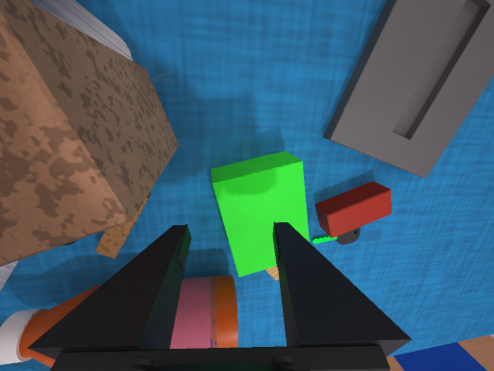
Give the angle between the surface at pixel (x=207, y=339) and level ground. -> 19°
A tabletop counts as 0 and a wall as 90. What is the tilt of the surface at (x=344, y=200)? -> 90°
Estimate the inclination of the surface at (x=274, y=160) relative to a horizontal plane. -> 90°
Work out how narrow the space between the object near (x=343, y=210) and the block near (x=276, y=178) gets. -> 2 cm
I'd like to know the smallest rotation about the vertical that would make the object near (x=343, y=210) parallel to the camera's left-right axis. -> 19°
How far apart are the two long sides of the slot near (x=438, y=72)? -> 2 cm
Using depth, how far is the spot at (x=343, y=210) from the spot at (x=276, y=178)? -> 7 cm
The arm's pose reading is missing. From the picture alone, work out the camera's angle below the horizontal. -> 66°
